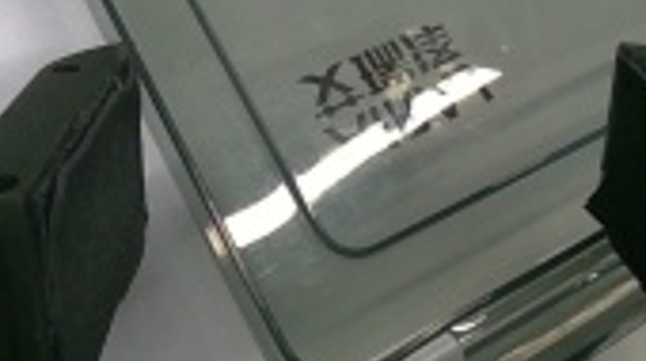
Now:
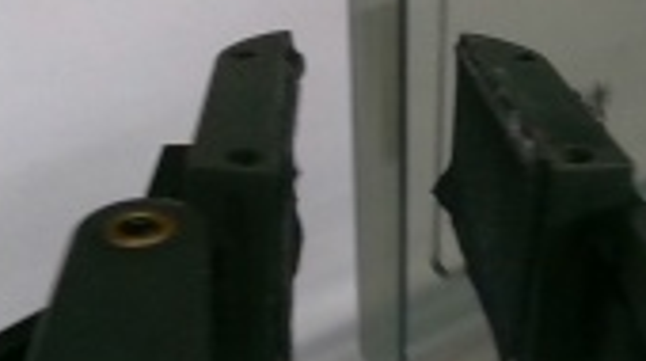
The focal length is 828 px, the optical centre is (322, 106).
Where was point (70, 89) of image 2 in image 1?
out of view
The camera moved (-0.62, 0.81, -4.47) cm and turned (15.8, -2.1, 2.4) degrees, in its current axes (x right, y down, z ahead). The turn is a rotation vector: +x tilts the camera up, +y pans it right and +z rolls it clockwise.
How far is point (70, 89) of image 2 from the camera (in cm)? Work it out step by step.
In image 1: out of view, so can't triangulate
Depth ≈ 17.7 cm
